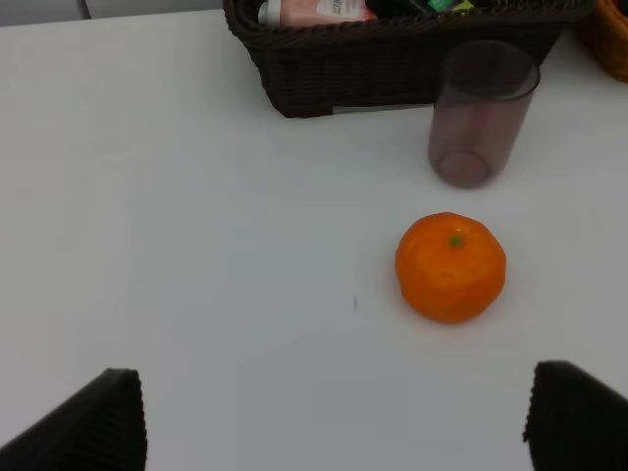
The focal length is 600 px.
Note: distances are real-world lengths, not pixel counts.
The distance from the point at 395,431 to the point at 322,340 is 8 cm.
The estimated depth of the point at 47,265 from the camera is 46 cm.
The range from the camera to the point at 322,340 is 42 cm.
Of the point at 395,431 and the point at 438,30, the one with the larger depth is the point at 438,30.
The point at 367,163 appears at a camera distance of 52 cm.
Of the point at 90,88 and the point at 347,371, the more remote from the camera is the point at 90,88.
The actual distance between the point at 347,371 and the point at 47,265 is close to 24 cm.
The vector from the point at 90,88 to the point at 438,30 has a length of 33 cm.
